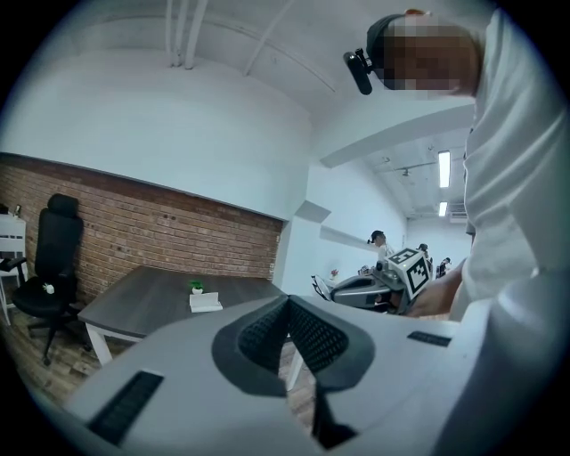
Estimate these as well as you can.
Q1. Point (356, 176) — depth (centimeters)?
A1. 220 centimeters

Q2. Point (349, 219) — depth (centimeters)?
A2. 203 centimeters

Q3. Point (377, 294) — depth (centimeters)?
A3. 20 centimeters

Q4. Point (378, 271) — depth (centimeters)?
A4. 25 centimeters

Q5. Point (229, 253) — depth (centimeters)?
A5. 123 centimeters

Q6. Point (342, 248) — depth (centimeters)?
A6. 211 centimeters

